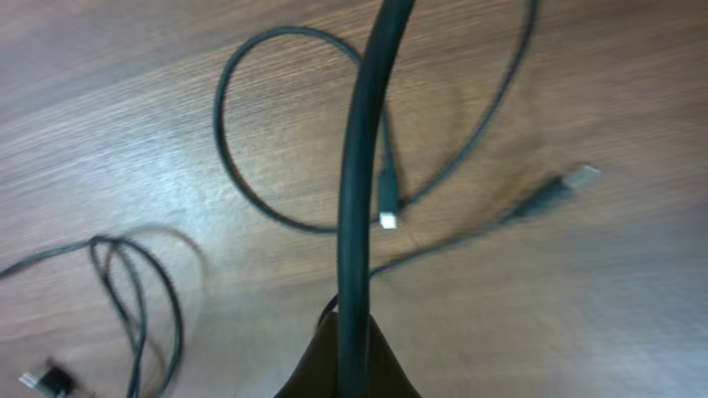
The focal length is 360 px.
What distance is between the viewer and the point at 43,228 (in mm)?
256

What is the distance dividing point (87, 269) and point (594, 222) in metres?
0.325

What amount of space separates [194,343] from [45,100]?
0.199 m

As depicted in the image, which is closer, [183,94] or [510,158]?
[510,158]

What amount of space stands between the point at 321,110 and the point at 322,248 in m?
0.083

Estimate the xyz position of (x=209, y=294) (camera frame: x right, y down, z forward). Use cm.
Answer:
(-9.3, 6.4, 23.6)

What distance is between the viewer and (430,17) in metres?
0.199

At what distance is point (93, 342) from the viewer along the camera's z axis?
0.255m

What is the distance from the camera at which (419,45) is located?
0.202 meters

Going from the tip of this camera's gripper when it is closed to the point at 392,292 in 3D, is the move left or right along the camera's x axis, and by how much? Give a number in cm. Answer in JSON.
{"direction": "right", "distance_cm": 2.5}

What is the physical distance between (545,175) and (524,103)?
1.60 inches

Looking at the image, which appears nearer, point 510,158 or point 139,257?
point 510,158

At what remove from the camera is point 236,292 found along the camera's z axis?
0.232 meters

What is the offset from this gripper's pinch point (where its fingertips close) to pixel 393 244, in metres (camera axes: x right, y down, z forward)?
(0.025, -0.007, 0.117)

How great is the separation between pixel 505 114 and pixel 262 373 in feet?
0.711

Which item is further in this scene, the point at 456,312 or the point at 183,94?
the point at 183,94

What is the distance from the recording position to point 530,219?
197 mm

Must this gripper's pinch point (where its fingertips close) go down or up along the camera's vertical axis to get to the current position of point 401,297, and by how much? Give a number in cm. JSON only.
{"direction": "down", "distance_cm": 2.4}

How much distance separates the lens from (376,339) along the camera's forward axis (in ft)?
0.243

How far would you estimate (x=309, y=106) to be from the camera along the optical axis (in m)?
0.215

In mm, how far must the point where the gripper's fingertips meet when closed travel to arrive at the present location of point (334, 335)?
20

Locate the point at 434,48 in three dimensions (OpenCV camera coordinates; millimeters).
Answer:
(47, -84, 200)

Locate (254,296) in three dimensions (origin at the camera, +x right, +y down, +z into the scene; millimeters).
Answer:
(-61, 63, 230)

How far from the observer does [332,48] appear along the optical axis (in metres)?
0.211

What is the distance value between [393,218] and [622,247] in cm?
12.3
